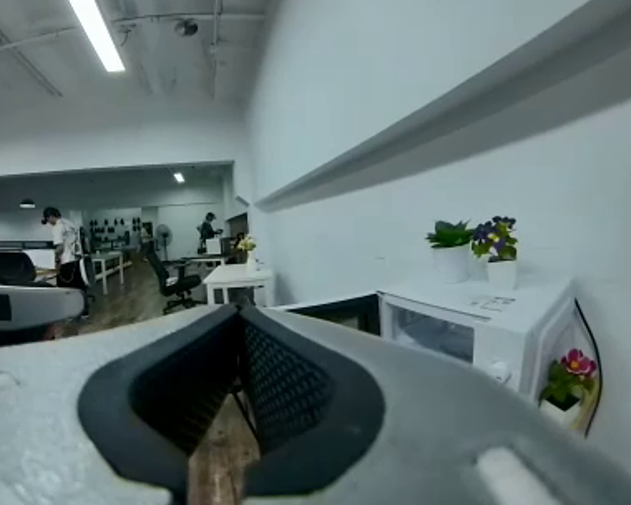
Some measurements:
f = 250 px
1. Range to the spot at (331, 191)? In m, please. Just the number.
1.55
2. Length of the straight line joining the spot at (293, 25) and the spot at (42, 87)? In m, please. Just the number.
3.42
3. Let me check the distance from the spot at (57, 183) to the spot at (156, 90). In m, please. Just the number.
2.84
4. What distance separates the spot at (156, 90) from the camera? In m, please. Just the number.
2.42
